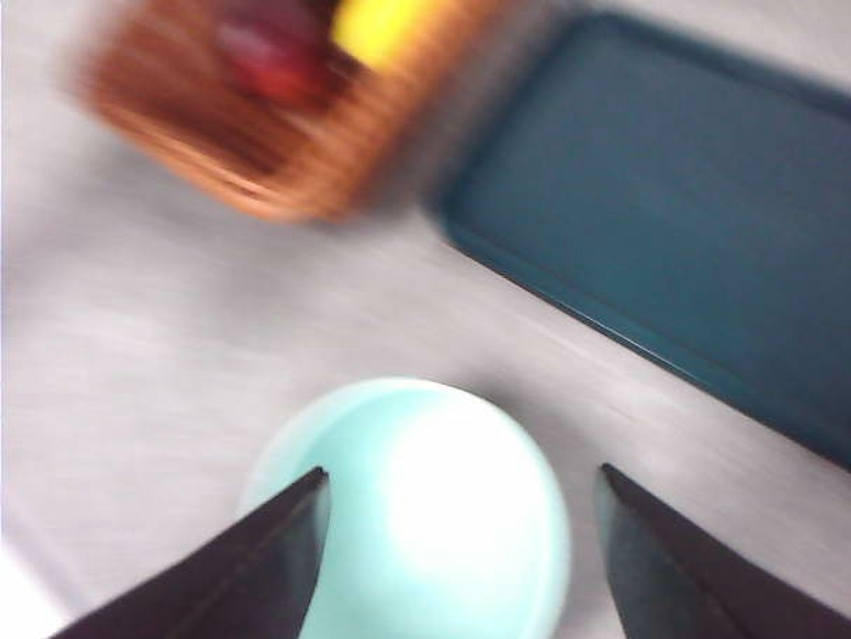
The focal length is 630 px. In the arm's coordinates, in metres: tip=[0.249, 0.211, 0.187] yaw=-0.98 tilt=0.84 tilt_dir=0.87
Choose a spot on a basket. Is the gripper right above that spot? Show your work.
Basket: at (278, 165)
Spot straight below the gripper: (569, 561)
Offset right in the picture ~ -0.150 m
Offset up in the picture ~ 0.214 m
Picture right, in the arm's axes = (cos(yaw), sin(yaw)) = (cos(-0.98), sin(-0.98)) = (0.557, -0.830)
Picture up, in the arm's axes = (-sin(yaw), cos(yaw)) = (0.830, 0.557)
Move = offset right * picture right + offset up * picture up = -0.150 * (0.557, -0.830) + 0.214 * (0.830, 0.557) = (0.094, 0.244) m
New position = tip + move = (0.249, 0.211) + (0.094, 0.244) = (0.343, 0.455) m
Distance to move = sqrt(0.094**2 + 0.244**2) = 0.261 m
Lined up (within 0.02 m)? 0.261 >= 0.02, so no
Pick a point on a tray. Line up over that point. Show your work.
Tray: at (691, 195)
Spot straight below the gripper: (569, 561)
Offset right in the picture ~ 0.069 m
Offset up in the picture ~ 0.164 m
Picture right, in the arm's axes = (cos(yaw), sin(yaw)) = (cos(-0.98), sin(-0.98)) = (0.557, -0.830)
Picture up, in the arm's axes = (-sin(yaw), cos(yaw)) = (0.830, 0.557)
Move = offset right * picture right + offset up * picture up = 0.069 * (0.557, -0.830) + 0.164 * (0.830, 0.557) = (0.175, 0.034) m
New position = tip + move = (0.249, 0.211) + (0.175, 0.034) = (0.424, 0.245) m
Distance to move = sqrt(0.175**2 + 0.034**2) = 0.178 m
Lined up before moving (within 0.02 m)? 0.178 >= 0.02, so no
